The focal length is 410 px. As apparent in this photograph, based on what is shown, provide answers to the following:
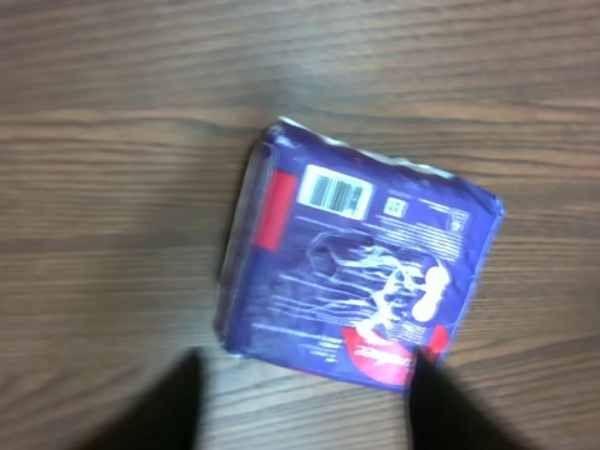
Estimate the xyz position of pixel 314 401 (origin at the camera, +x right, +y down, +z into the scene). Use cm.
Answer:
(1.0, 12.7, 28.9)

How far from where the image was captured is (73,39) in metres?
0.221

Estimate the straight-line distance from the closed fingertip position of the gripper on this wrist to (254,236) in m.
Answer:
0.112

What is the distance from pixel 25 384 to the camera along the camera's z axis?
0.268 meters

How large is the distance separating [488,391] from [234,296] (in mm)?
213

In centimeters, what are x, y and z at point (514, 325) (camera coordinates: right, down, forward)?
(15.3, 7.2, 28.6)

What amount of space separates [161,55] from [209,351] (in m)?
0.187

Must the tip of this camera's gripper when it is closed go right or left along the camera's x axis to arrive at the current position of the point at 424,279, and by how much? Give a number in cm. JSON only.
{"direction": "right", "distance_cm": 6.5}

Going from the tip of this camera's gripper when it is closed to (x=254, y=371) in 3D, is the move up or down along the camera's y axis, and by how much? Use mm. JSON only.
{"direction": "down", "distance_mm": 68}

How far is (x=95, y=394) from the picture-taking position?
0.897 feet

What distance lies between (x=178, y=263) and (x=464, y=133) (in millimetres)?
196

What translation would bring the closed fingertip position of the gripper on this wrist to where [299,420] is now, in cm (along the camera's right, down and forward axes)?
(0.1, 10.8, 19.7)

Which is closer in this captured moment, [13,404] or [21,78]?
[21,78]

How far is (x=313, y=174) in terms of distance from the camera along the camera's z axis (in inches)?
7.57

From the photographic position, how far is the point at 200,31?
225 millimetres

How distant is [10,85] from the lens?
22.4 centimetres

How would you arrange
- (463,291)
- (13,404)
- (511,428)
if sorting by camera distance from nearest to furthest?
(463,291)
(13,404)
(511,428)

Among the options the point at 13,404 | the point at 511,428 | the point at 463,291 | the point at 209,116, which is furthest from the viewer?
the point at 511,428

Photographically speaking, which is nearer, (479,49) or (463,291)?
(463,291)

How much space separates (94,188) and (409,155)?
192mm

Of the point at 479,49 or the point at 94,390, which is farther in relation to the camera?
the point at 94,390

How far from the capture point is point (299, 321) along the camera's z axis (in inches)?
8.23

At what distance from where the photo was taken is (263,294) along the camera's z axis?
204 mm

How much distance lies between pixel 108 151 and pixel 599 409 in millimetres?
398

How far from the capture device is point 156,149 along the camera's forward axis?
238 millimetres

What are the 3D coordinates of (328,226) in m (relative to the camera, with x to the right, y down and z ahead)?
(0.014, 0.001, 0.196)

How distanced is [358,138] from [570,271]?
0.585ft
